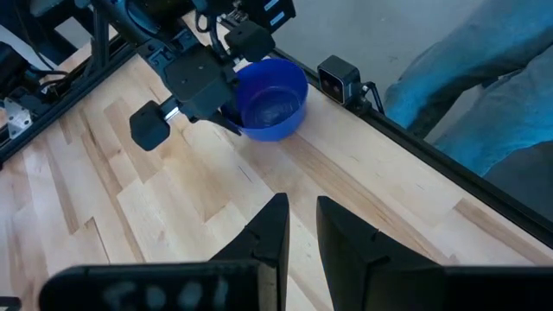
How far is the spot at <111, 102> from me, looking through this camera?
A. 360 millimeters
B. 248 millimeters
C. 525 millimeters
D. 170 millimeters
C. 525 millimeters

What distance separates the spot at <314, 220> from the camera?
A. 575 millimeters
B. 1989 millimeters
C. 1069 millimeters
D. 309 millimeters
D. 309 millimeters

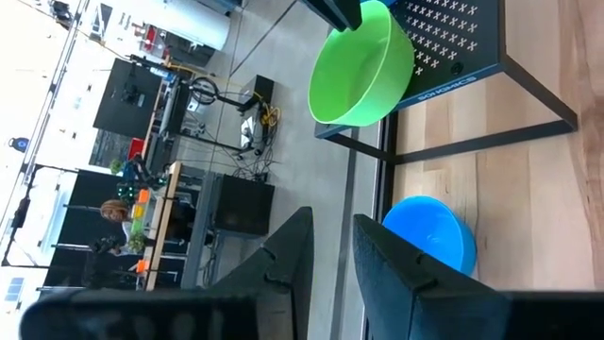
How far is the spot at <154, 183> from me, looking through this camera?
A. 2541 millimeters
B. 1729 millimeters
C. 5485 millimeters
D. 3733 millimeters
A. 2541 millimeters

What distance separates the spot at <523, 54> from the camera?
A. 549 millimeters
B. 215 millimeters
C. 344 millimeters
C. 344 millimeters

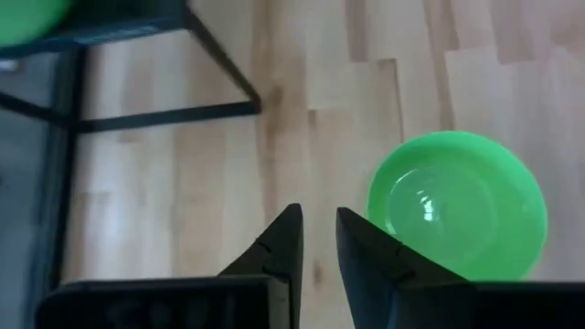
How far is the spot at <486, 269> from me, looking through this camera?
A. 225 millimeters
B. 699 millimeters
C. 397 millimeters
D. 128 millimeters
A. 225 millimeters

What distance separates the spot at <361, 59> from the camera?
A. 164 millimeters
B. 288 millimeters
B. 288 millimeters

